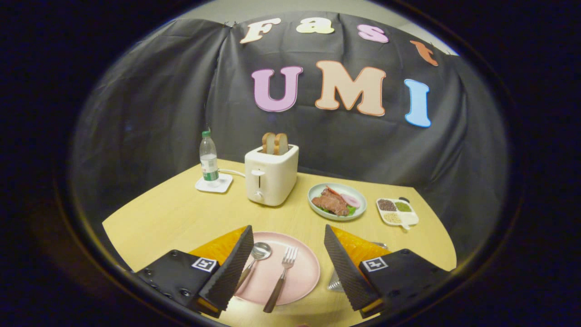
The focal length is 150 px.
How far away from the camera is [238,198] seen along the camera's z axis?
45.6cm

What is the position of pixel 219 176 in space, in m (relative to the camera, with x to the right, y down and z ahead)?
(-0.311, 0.036, 0.573)

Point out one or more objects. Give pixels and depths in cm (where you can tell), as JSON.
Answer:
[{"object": "pink plate", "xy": [304, 277], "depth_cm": 20.9}, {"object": "wire cutlery holder", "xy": [335, 282]}, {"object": "metal spoon", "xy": [257, 255], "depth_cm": 25.0}]

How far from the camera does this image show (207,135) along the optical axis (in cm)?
44.8

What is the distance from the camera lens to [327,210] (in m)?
0.405

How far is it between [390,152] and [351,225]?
0.484 meters

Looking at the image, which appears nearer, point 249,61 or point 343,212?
point 343,212

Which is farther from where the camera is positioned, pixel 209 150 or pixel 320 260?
pixel 209 150

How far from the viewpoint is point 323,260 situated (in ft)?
0.843

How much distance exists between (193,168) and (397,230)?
89.1 centimetres

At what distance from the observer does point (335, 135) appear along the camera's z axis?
66.9 cm

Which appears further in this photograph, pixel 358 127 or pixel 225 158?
pixel 225 158

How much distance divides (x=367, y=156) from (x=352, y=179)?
156mm

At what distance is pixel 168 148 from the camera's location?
69.7 cm

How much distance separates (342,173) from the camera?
2.410 feet

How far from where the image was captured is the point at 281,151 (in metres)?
0.466

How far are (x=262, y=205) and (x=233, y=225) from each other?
0.120m

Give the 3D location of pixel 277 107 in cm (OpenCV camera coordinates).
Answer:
(-8.3, -35.5, 68.8)
